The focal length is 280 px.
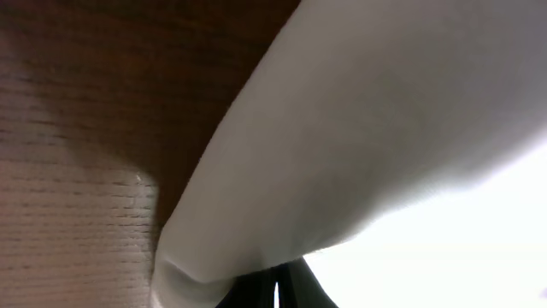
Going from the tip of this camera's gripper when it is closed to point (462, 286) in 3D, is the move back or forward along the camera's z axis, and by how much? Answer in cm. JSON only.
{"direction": "forward", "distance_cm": 3.8}

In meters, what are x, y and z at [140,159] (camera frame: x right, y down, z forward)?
(-0.035, 0.001, 0.071)

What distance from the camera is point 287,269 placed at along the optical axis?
0.228 feet

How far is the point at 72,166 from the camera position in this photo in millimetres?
68

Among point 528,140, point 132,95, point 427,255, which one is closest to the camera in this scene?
point 132,95

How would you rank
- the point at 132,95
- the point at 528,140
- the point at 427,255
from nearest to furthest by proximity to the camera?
the point at 132,95
the point at 528,140
the point at 427,255

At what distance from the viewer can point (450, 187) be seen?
91 millimetres

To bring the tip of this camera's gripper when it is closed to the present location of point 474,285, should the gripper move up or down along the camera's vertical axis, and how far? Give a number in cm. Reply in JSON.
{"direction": "down", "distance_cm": 3.0}

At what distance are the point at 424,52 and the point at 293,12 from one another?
0.032 metres

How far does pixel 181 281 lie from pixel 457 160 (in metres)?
0.094

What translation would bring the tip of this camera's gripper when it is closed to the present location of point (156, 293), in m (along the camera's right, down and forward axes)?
(-0.042, 0.017, 0.006)

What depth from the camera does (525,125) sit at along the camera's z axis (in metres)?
0.083

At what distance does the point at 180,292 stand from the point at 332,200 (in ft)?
0.191

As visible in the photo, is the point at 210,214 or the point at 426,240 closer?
the point at 210,214

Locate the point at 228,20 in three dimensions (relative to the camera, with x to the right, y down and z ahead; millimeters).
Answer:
(-10, -28, 58)

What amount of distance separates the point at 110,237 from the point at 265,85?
66mm

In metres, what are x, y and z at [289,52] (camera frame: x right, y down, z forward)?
(0.003, -0.022, 0.060)

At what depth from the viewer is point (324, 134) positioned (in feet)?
0.232

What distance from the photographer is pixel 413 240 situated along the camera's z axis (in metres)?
0.103

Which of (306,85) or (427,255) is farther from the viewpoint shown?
(427,255)

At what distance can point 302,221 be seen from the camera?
0.084 metres

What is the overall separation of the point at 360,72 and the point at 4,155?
0.084 metres

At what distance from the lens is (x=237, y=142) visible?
0.224 feet

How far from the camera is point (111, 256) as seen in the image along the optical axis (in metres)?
0.088

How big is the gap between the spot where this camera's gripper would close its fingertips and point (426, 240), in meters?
0.059
